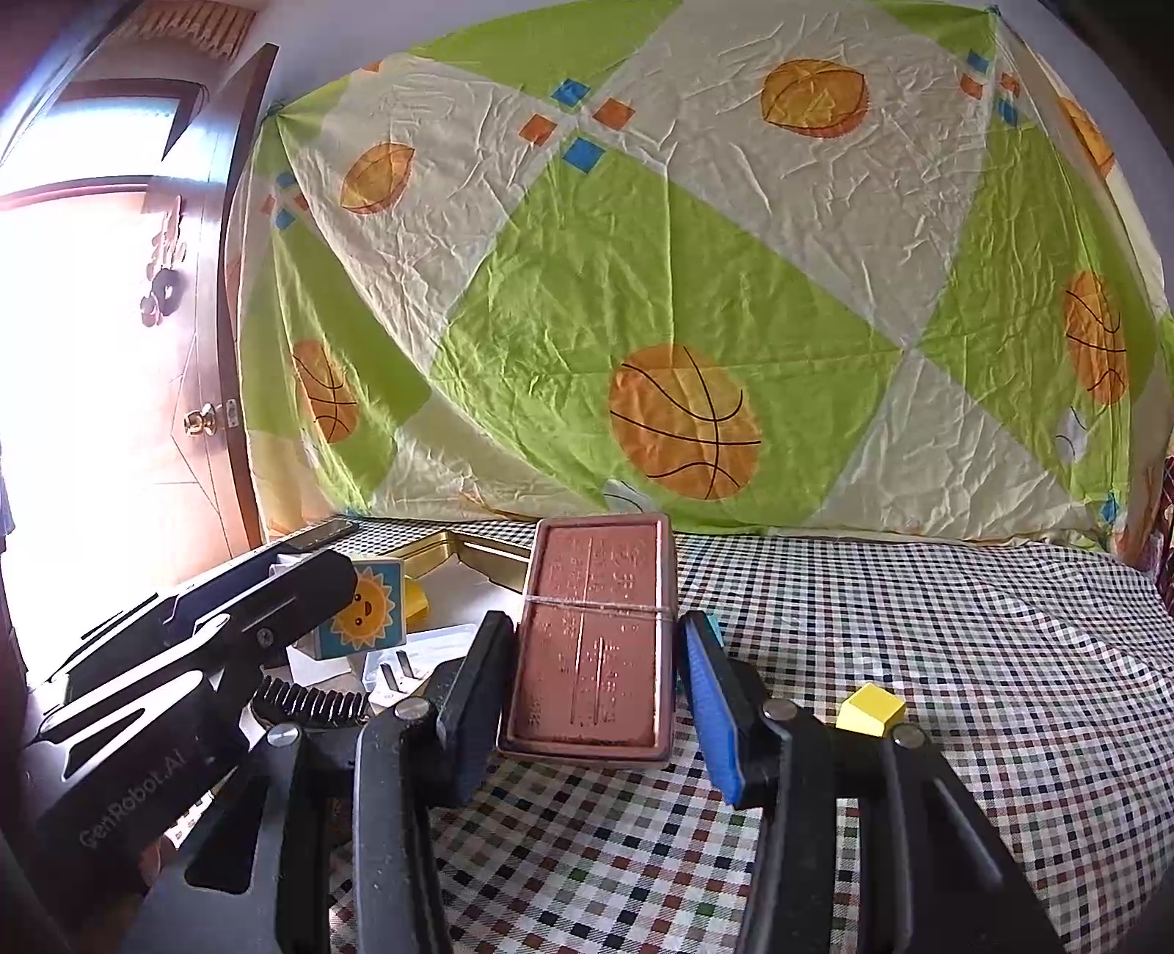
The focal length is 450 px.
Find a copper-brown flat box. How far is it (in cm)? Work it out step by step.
Pixel: (595, 646)
Endpoints: (518, 630), (672, 641)
Size in pixels = √((672 − 518)² + (641 − 630)²) = 154 px
Real size ≈ 4.1 cm
Depth = focal length × real size / size in pixels = 450 × 4.1 / 154 = 12.0 cm
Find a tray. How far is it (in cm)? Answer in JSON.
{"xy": [448, 547], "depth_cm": 42.1}
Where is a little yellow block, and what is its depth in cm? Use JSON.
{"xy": [869, 707], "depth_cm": 18.0}
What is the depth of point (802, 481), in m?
0.42
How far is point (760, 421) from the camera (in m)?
0.42
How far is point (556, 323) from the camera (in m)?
0.45
